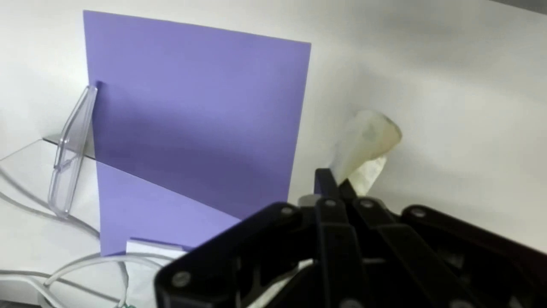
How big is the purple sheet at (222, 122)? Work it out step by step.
Actual span ~ 25.3 cm
Opposite edges: (95, 103), (297, 134)
Span in the image = sqrt((297 - 95)**2 + (134 - 103)**2) = 204 px
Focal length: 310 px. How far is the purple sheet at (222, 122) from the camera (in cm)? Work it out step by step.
Depth = focal length * actual span / span in the image = 310 * 25.3 / 204 = 38.4 cm
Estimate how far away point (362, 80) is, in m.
0.382
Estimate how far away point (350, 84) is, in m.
0.384
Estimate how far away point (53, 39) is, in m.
0.358
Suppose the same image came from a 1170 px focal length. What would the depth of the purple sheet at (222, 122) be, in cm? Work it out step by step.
Depth = focal length * actual span / span in the image = 1170 * 25.3 / 204 = 145.1 cm
